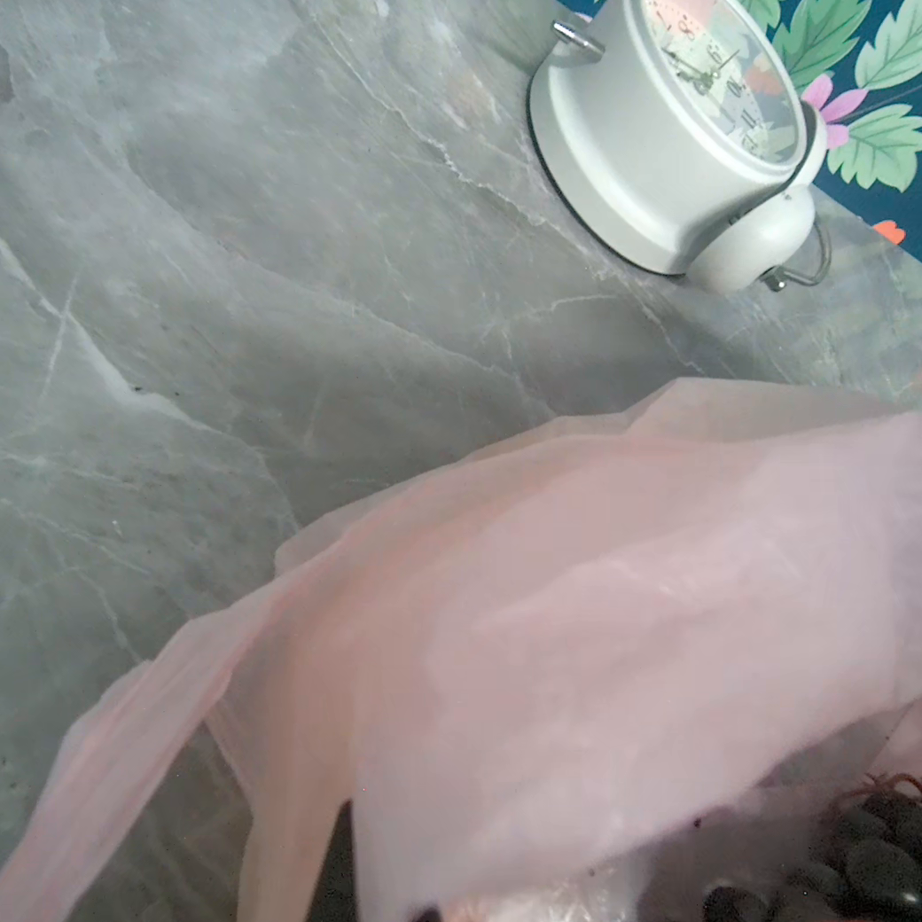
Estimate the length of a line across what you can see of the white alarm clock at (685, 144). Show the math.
Physical span: about 12.9 cm
Edge pixels: (594, 17), (783, 282)
Span in pixels = sqrt((783 - 594)^2 + (282 - 17)^2) = 325 px
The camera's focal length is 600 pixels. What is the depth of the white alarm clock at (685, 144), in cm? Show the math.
Depth = focal length * physical span / span in pixels = 600 * 12.9 / 325 = 23.8 cm
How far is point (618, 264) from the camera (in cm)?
26.5
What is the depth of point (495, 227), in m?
0.235
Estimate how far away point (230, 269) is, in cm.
17.6
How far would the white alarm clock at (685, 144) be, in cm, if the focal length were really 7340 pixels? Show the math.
Depth = focal length * physical span / span in pixels = 7340 * 12.9 / 325 = 291.3 cm
